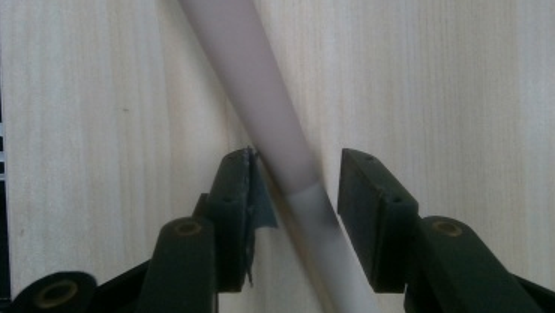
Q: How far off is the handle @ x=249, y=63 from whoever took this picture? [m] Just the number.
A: 0.091
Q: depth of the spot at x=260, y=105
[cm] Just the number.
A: 9.2
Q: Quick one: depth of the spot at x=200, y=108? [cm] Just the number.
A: 11.4
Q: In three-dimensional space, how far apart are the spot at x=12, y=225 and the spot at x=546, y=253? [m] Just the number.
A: 0.207
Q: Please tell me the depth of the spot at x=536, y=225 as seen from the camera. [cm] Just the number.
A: 14.1
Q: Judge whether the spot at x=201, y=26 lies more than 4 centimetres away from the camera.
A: yep
